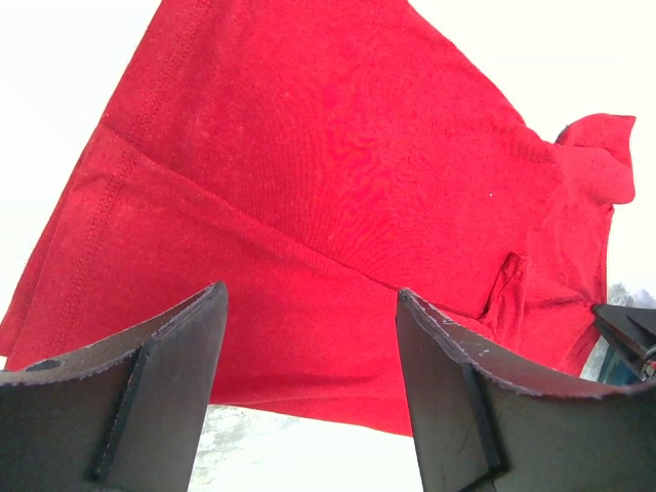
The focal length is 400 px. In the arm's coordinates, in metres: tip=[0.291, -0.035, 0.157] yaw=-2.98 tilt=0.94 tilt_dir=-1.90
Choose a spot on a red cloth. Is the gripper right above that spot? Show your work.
Red cloth: pixel (311, 154)
Going straight down, the gripper lands at: (205, 258)
Gap right in the picture ~ 0.079 m
Gap up in the picture ~ 0.075 m
Picture right, in the arm's axes = (cos(yaw), sin(yaw)) = (cos(-2.98), sin(-2.98)) = (-0.987, -0.161)
Picture up, in the arm's axes = (-sin(yaw), cos(yaw)) = (0.161, -0.987)
Move = gap right * picture right + gap up * picture up = 0.079 * (-0.987, -0.161) + 0.075 * (0.161, -0.987) = (-0.066, -0.087) m
Target = tip + move = (0.291, -0.035) + (-0.066, -0.087) = (0.225, -0.122) m
Length of the move = sqrt((-0.066)**2 + (-0.087)**2) = 0.109 m
Lined up (within 0.02 m)? 0.109 >= 0.02, so no
